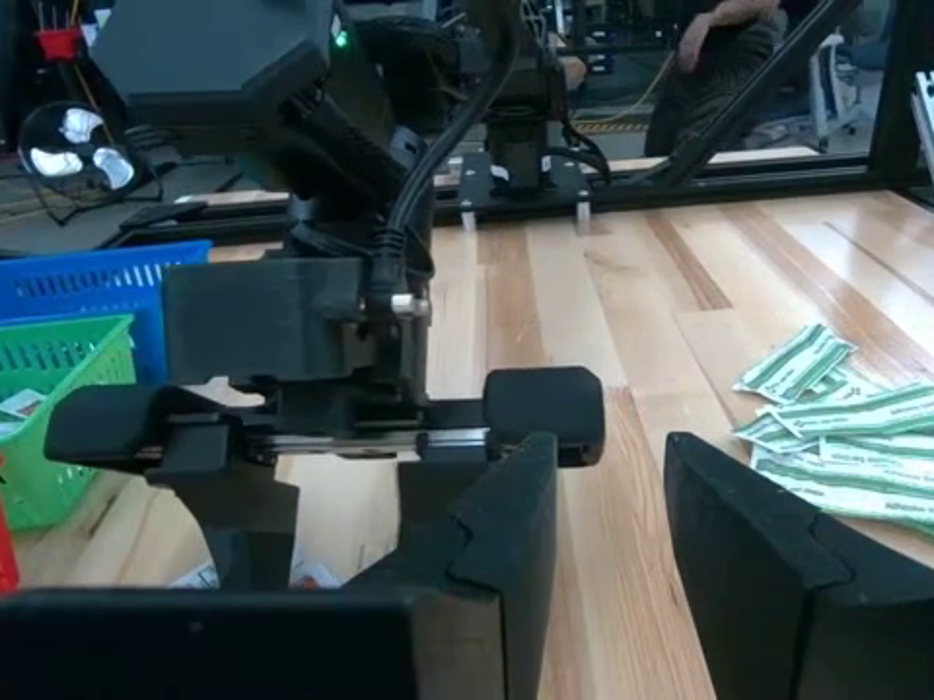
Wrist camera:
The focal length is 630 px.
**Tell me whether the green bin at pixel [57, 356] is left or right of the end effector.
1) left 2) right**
1

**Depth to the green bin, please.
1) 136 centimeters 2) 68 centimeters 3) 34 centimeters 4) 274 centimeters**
3

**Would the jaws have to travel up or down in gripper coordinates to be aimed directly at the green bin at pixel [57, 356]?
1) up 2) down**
2

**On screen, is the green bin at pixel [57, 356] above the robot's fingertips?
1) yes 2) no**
1

